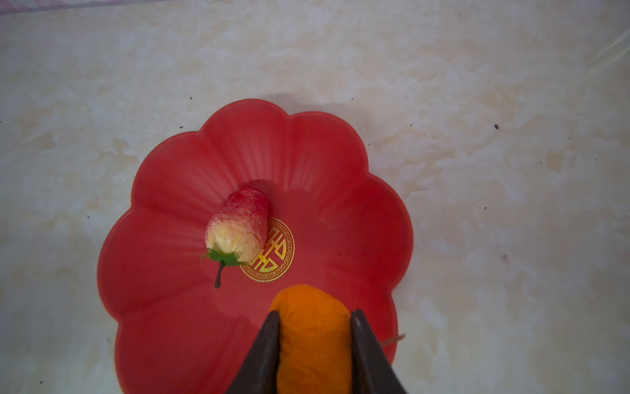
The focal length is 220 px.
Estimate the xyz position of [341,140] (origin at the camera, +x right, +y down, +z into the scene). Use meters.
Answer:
(0.025, -0.047, 0.196)

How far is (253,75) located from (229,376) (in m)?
0.30

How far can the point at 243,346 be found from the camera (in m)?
0.19

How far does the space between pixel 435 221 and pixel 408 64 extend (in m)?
0.18

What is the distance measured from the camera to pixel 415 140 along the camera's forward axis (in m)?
0.24

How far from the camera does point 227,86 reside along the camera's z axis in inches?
11.09

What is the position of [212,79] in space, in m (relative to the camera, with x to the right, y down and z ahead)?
(-0.131, -0.143, 0.286)

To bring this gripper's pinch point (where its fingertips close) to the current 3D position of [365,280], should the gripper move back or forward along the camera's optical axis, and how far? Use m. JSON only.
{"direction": "forward", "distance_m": 0.087}

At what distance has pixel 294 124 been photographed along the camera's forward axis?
20.6 cm

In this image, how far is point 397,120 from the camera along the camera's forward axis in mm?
246

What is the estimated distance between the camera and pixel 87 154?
27.7 cm

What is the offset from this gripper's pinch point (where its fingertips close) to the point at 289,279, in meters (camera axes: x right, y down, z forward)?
(-0.022, 0.024, 0.119)

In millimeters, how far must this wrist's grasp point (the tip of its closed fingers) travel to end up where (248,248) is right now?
107

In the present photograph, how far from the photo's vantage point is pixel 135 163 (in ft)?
0.88

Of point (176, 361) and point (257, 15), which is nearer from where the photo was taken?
point (176, 361)

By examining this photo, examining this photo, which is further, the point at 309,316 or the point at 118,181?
the point at 118,181

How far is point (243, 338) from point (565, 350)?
0.27 m

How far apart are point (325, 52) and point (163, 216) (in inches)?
10.02

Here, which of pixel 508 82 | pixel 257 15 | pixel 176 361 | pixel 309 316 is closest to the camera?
pixel 309 316

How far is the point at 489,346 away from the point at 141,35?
1.766 ft

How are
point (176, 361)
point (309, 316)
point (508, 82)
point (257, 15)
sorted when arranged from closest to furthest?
point (309, 316) < point (176, 361) < point (508, 82) < point (257, 15)

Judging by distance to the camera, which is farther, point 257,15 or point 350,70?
point 257,15

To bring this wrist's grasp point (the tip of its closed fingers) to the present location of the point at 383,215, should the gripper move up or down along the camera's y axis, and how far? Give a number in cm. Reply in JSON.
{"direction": "up", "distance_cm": 3.6}

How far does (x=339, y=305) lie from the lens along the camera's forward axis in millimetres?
92

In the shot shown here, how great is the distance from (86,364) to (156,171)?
19.1cm

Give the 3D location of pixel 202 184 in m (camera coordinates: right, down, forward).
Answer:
(-0.112, -0.012, 0.224)

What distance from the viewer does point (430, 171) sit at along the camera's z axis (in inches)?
9.00
